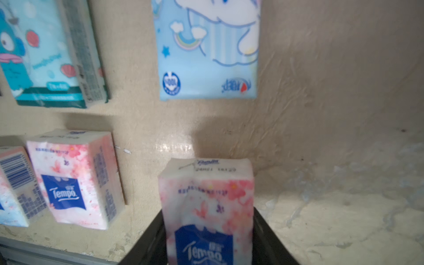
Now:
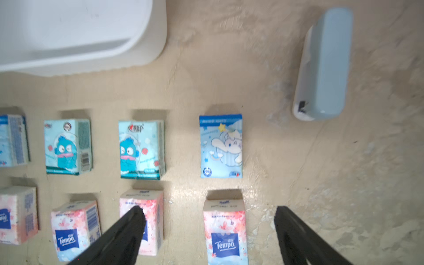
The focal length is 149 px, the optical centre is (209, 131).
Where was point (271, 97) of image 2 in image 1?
out of view
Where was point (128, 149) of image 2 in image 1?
[3, 37]
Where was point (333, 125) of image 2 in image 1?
out of view
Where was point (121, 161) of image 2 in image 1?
[3, 68]
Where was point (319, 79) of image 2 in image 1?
out of view
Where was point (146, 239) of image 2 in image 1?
[83, 207]
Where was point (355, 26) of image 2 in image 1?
out of view
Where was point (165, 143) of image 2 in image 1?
[100, 39]
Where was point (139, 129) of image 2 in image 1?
out of view
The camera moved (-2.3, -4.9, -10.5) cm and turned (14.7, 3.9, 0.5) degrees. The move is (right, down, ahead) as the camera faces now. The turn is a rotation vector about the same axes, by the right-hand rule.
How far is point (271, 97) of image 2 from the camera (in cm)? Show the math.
Same point in image 1: out of view, so can't triangulate
Depth ≈ 19.5 cm
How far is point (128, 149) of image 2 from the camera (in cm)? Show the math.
Same point in image 1: (3, 37)
Lens distortion: small, but non-square pixels can throw off triangulation
Depth ≈ 19.3 cm
